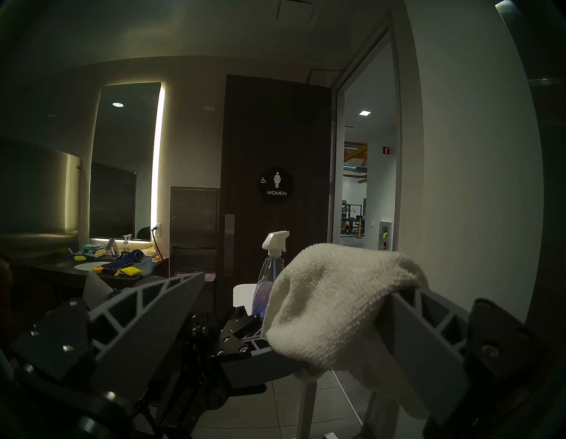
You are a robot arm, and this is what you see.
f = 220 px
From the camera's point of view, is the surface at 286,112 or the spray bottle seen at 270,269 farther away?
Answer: surface at 286,112
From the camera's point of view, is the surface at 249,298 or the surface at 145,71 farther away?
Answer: surface at 145,71
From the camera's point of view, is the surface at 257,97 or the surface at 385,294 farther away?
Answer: surface at 257,97
